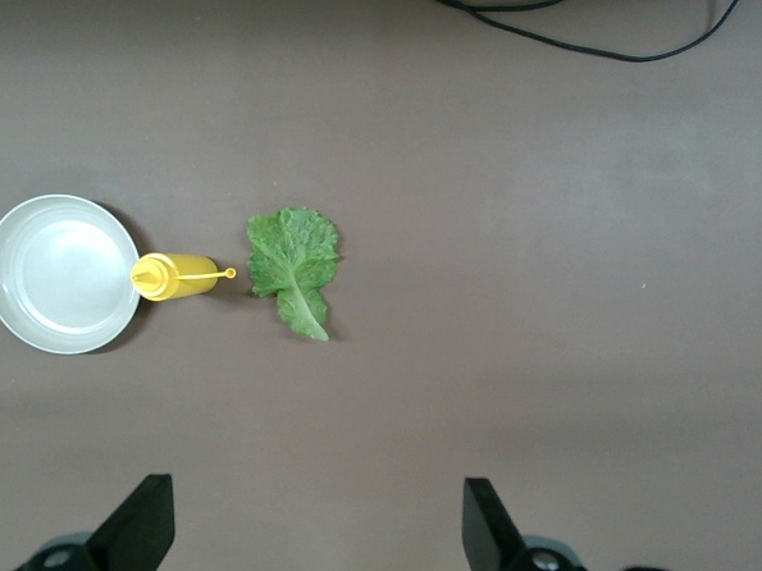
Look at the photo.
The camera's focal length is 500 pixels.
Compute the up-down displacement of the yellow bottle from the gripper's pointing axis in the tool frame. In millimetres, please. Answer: The yellow bottle is 55 mm up.
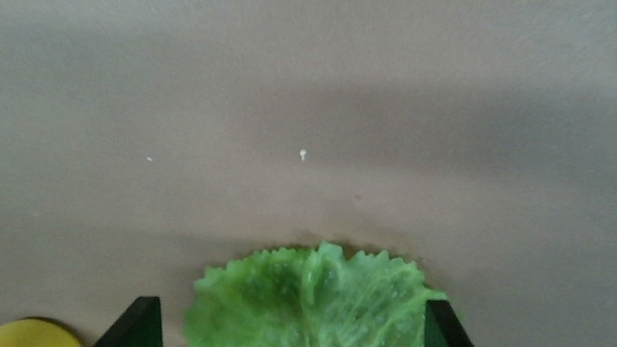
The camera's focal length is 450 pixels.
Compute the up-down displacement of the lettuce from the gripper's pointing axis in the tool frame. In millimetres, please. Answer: The lettuce is 15 mm down.
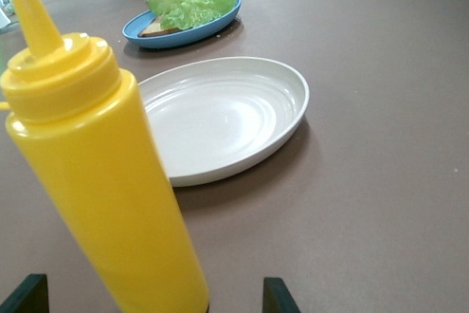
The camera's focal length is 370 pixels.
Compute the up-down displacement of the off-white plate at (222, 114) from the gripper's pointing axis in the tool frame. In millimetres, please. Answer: The off-white plate at (222, 114) is 73 mm up.
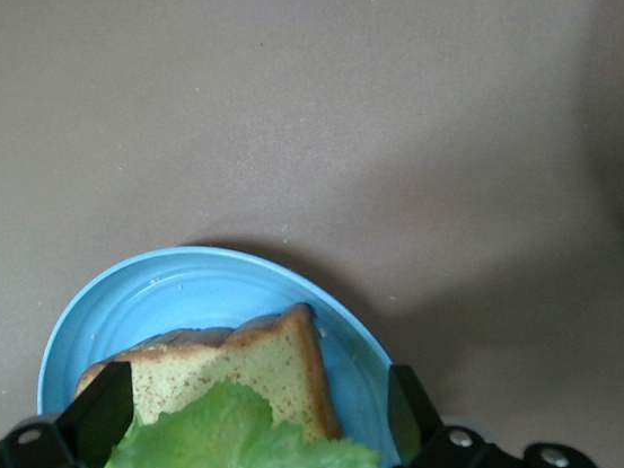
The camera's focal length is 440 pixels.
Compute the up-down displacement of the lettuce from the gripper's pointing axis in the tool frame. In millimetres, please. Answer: The lettuce is 14 mm down.
